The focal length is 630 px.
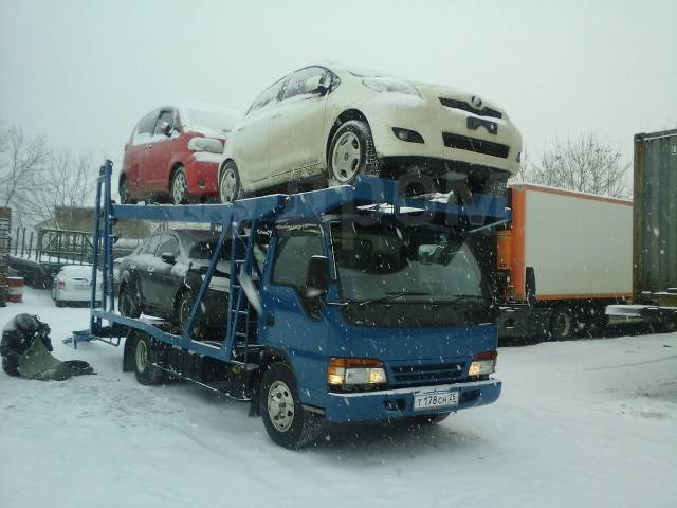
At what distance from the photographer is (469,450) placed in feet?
18.2

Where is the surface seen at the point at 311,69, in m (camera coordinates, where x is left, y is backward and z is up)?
(0.27, -6.36, 1.88)

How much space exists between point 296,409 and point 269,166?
2639 mm

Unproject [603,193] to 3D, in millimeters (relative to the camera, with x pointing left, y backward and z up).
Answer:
(-13097, -30906, 3006)

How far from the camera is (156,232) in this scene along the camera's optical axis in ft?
28.1

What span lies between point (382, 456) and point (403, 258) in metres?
1.71

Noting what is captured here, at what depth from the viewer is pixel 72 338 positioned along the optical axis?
10414 mm

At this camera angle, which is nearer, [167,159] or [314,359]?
[314,359]

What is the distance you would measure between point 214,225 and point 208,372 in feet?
5.35

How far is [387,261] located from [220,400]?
10.2ft

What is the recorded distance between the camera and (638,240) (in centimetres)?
810

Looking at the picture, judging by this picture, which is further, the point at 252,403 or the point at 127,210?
the point at 127,210

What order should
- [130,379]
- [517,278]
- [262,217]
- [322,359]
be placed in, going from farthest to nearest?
[517,278], [130,379], [262,217], [322,359]

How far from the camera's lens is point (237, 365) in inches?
229

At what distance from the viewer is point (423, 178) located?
5.48 metres

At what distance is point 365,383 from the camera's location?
189 inches

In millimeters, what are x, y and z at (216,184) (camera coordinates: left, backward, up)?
(1589, -8133, 901)

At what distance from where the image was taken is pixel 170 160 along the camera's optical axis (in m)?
8.41

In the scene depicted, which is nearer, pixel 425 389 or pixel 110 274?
pixel 425 389

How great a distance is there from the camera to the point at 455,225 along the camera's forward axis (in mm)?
5801

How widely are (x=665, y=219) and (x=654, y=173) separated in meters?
0.62

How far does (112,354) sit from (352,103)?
6749 millimetres

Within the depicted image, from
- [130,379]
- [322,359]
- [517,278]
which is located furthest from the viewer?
[517,278]
